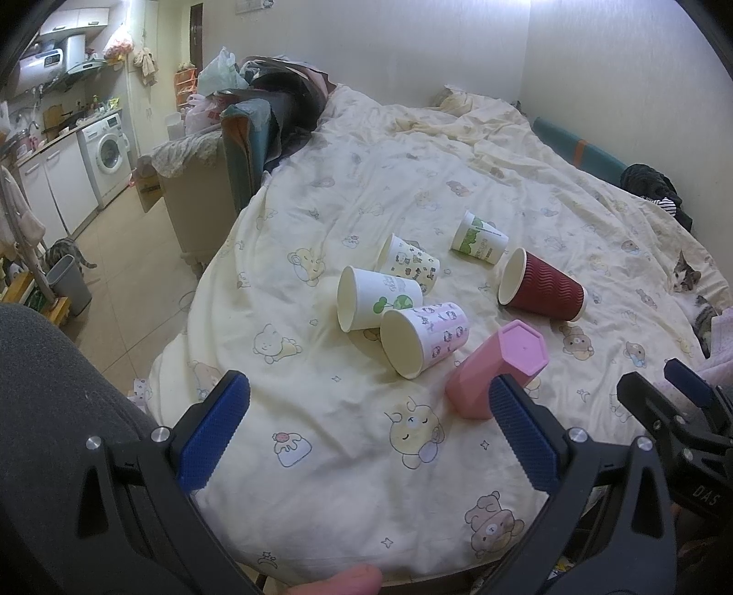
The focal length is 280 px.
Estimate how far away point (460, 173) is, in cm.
70.9
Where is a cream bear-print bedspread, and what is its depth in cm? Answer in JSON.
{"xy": [347, 463], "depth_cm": 19.3}
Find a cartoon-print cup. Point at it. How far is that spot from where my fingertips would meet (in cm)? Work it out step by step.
Where the fingertips would meet: at (368, 367), depth ≈ 13.1 cm
Cartoon-print cup: at (367, 294), depth ≈ 27.6 cm
Forward = object depth - fingertip depth = 27.6 - 13.1 = 14.5 cm
Right of the fingertips ≈ -0.1 cm
Down from the fingertips ≈ -3.4 cm
Straight-line distance = sqrt(forward^2 + right^2 + down^2) = sqrt(14.5^2 + (-0.1)^2 + (-3.4)^2) = 14.9 cm
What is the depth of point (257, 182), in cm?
58.7
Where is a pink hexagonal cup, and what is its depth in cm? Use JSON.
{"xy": [515, 350], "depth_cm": 19.7}
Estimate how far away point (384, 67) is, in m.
1.251
